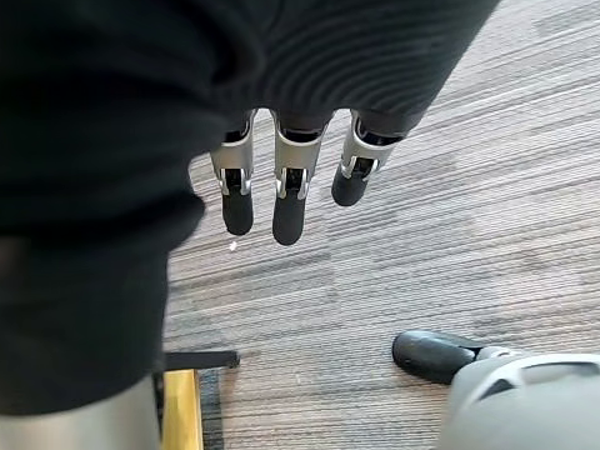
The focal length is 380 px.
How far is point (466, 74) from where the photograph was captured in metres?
0.621

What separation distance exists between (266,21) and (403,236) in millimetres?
555

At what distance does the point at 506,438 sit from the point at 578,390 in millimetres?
33

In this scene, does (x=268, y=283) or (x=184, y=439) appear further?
(x=268, y=283)

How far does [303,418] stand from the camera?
55.5 centimetres

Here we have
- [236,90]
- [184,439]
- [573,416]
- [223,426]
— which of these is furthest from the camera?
[223,426]

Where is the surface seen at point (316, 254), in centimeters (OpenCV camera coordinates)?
(2.6, 4.8, 61.6)

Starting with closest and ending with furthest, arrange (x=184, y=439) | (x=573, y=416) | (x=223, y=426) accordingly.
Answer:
(x=573, y=416), (x=184, y=439), (x=223, y=426)

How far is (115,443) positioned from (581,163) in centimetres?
63.7

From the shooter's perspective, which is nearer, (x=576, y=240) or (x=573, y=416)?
(x=573, y=416)

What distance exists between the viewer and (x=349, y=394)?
1.791ft

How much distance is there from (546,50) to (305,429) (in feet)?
2.151

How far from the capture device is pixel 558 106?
0.568 meters

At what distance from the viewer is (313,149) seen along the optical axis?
14.2 centimetres

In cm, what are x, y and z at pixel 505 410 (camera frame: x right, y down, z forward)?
(7.5, 6.9, 14.4)

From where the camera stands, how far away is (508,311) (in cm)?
51.8

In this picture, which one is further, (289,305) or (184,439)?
(289,305)

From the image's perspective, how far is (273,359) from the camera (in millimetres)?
591

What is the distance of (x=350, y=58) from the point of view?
6.8 cm

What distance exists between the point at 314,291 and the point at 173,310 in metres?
0.271

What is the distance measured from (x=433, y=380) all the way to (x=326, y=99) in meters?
0.528

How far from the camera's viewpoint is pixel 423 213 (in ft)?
1.919

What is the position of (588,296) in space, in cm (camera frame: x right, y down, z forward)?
(35.3, 9.0, 49.7)
